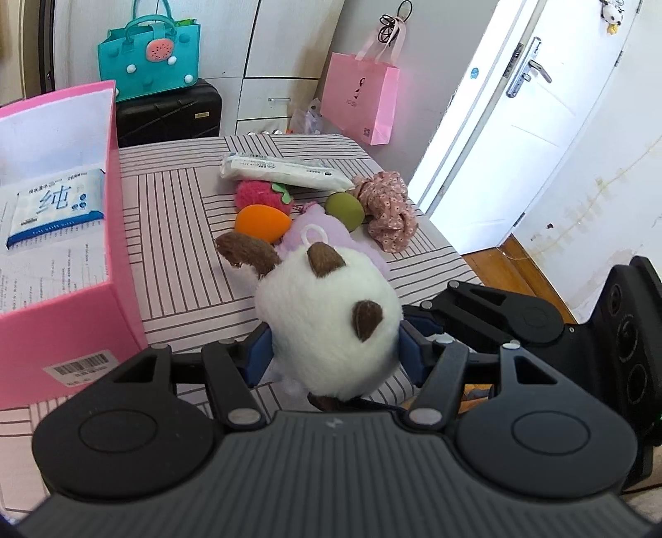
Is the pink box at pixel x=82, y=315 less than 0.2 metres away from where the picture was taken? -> Yep.
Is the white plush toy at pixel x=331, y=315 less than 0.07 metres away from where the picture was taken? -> Nope.
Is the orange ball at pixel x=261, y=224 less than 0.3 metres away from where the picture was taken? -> Yep.
